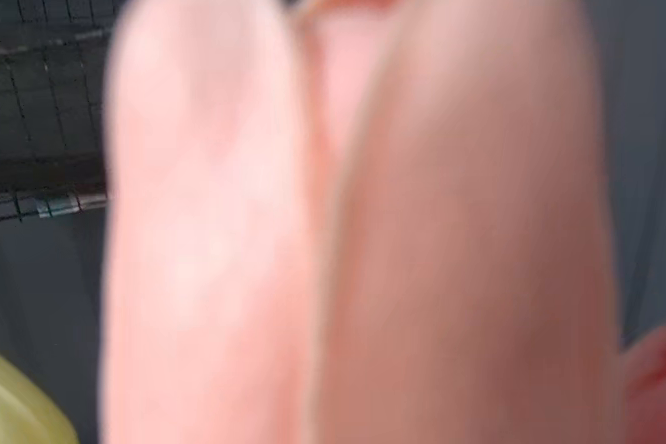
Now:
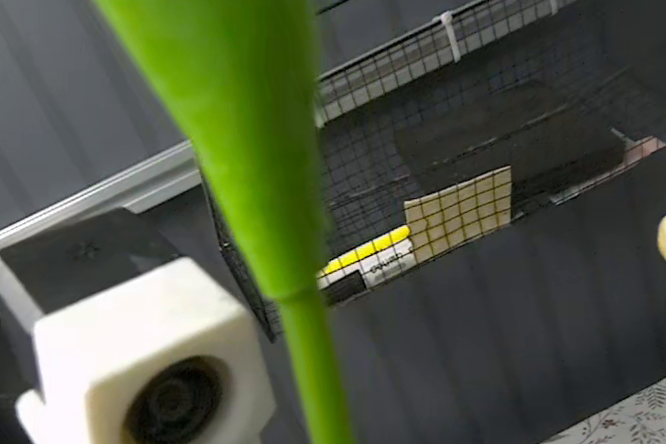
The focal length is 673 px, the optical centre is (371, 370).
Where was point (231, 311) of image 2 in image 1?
moved
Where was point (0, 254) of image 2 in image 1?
moved
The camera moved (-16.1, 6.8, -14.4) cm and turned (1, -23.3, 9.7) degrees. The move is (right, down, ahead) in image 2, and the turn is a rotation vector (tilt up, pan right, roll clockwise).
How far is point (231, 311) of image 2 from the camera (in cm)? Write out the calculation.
In image 1: it moved, so can't triangulate
Estimated depth ≈ 10.7 cm
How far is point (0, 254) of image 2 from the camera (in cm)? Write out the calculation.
In image 1: it moved, so can't triangulate
Estimated depth ≈ 11.9 cm
